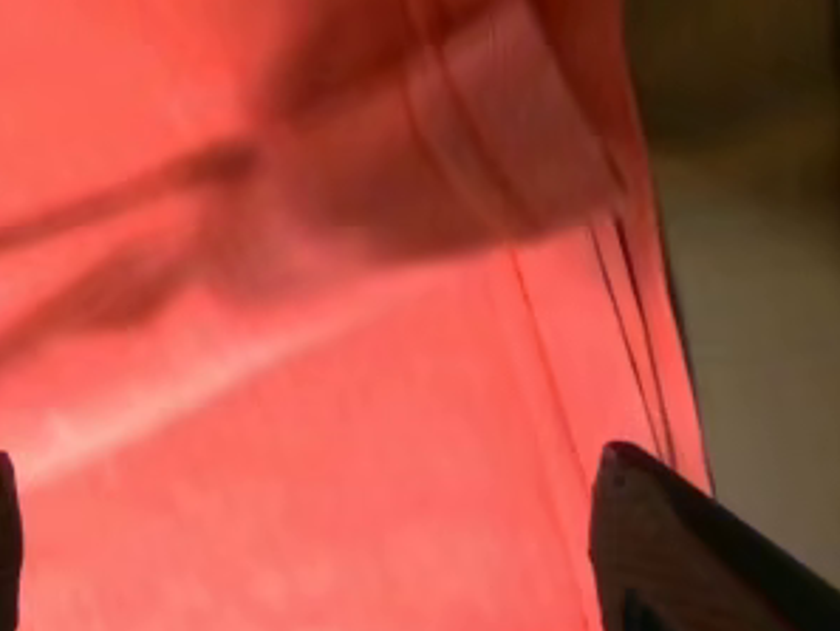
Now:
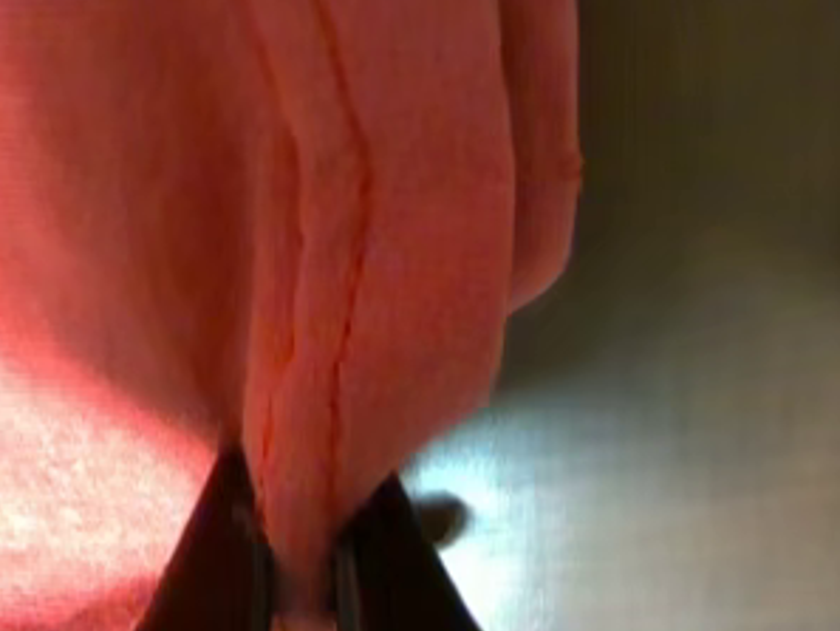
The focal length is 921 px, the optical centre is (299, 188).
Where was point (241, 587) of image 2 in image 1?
on the gripper
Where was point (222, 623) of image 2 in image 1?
on the gripper
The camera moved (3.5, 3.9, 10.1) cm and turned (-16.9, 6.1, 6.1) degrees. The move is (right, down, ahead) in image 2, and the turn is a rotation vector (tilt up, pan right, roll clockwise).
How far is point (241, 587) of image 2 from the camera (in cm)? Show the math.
Match in image 1: it moves with the camera, so can't triangulate
Depth by eye ~ 6.6 cm
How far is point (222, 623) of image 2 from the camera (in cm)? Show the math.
Match in image 1: it moves with the camera, so can't triangulate
Depth by eye ~ 6.1 cm
